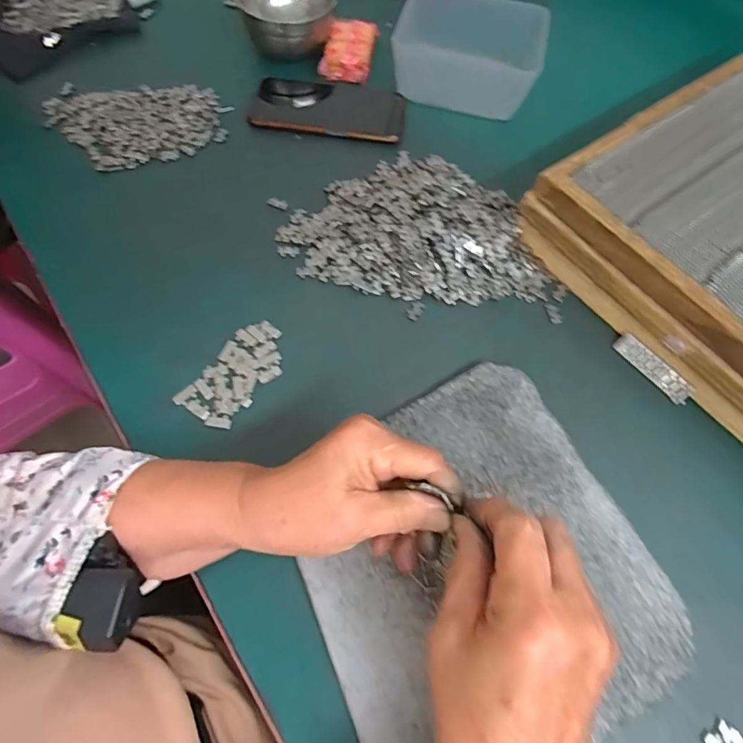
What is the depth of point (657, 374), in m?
0.382
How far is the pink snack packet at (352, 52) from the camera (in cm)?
55.7
